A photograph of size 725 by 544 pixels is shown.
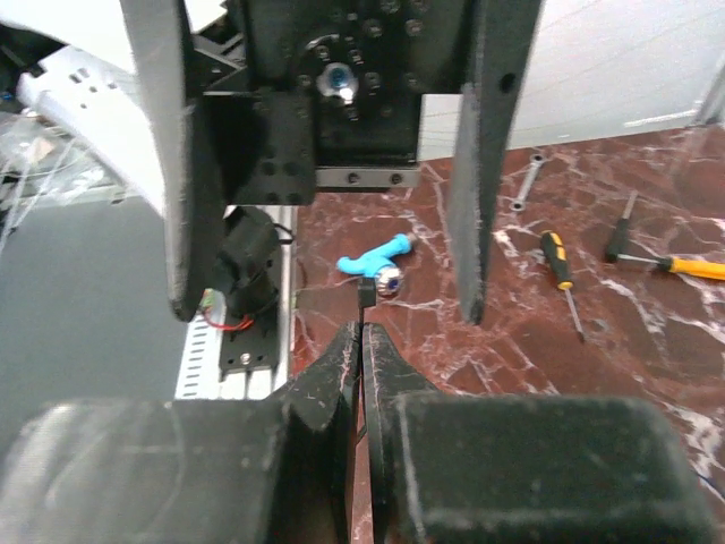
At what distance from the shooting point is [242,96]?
17.3cm

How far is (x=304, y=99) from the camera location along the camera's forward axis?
0.18 m

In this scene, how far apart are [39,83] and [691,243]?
0.73 metres

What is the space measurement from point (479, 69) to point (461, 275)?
2.84 inches

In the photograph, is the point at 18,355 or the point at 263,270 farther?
the point at 18,355

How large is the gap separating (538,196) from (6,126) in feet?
3.01

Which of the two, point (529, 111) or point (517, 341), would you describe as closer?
point (517, 341)

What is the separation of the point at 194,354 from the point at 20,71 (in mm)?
322

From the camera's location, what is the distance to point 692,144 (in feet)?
2.27

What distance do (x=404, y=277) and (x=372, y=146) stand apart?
1.281ft

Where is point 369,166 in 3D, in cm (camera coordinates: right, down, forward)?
(0.2, -5.0, 20.2)

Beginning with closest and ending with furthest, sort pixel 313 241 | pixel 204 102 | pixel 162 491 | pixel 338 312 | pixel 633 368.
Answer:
pixel 162 491 → pixel 204 102 → pixel 633 368 → pixel 338 312 → pixel 313 241

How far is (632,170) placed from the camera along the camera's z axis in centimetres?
66.9

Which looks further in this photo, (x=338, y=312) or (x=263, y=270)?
(x=338, y=312)

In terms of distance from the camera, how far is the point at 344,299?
569 mm

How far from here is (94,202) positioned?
0.75 meters

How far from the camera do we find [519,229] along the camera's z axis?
61.5cm

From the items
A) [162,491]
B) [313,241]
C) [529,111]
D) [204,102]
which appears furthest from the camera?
[529,111]

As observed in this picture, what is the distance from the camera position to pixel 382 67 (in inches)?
6.88

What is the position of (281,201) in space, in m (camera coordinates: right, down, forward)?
(-0.037, -0.033, 0.198)

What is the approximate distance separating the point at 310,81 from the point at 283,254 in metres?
0.47

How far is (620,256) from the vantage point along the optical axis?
1.817ft

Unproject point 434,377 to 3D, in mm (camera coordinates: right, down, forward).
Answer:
(76, 113, 488)
